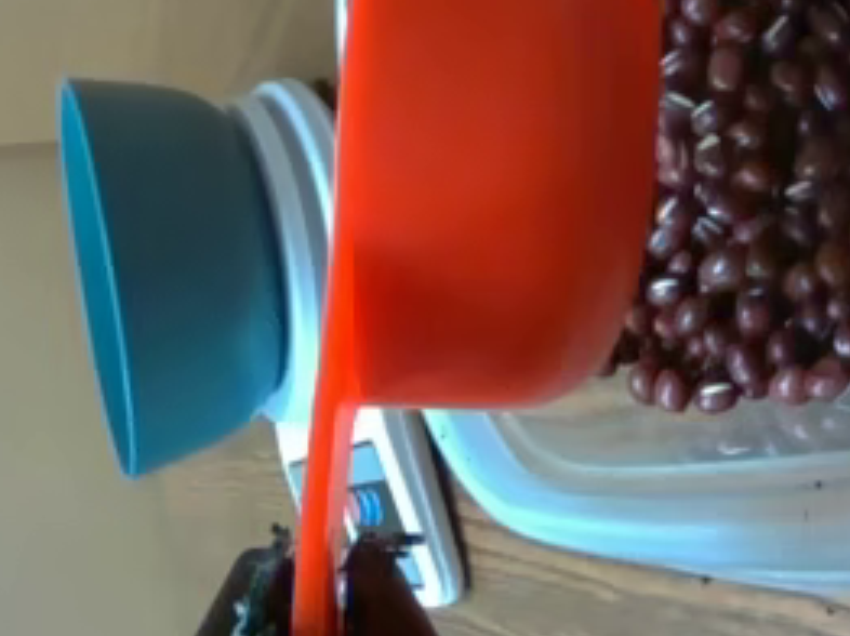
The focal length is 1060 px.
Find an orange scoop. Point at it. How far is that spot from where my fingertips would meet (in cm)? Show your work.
Where the fingertips would meet: pixel (343, 608), depth ≈ 9.5 cm
Orange scoop: pixel (501, 4), depth ≈ 9.6 cm
Forward = object depth - fingertip depth = 9.6 - 9.5 = 0.1 cm
Right of the fingertips ≈ 1.4 cm
Down from the fingertips ≈ -5.4 cm
Total distance = √(forward² + right² + down²) = √(0.1² + 1.4² + (-5.4)²) = 5.6 cm
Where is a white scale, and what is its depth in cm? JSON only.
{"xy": [394, 481], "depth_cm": 37.4}
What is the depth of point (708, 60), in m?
0.16
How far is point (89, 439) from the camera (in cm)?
118.2
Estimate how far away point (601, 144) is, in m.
0.10
